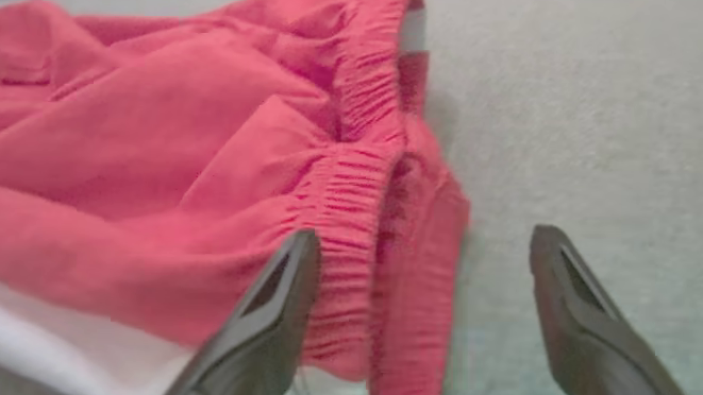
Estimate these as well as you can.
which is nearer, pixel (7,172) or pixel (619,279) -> Pixel (619,279).
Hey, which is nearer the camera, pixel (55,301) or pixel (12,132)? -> Pixel (55,301).
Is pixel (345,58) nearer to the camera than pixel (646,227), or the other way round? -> Pixel (646,227).
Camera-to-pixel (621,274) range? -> 14.8 centimetres.
